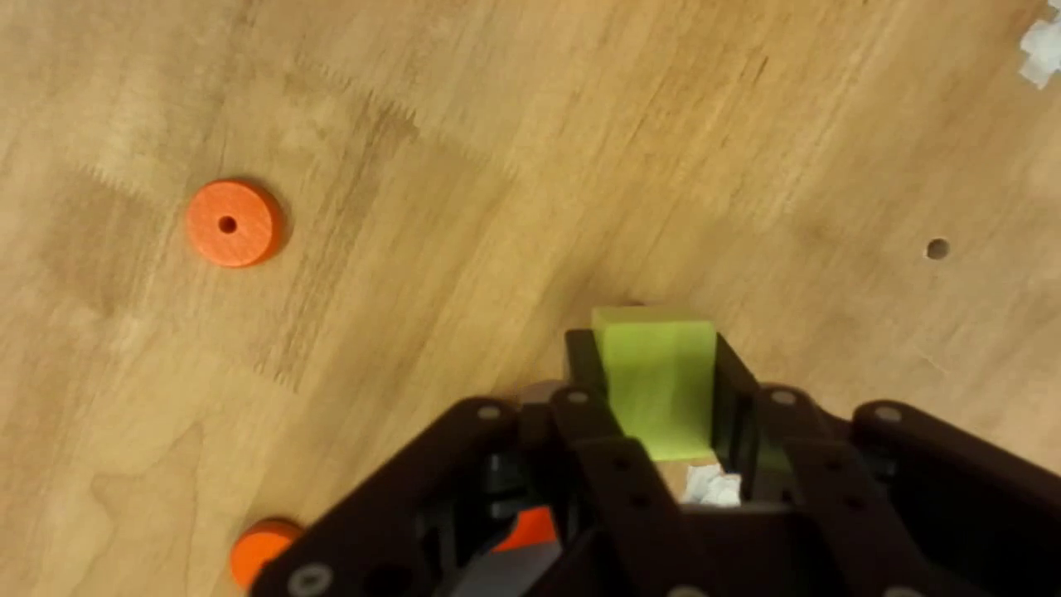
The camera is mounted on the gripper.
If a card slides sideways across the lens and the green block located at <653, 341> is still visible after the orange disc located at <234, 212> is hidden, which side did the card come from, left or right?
Left.

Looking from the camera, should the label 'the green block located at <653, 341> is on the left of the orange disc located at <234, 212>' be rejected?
Yes.

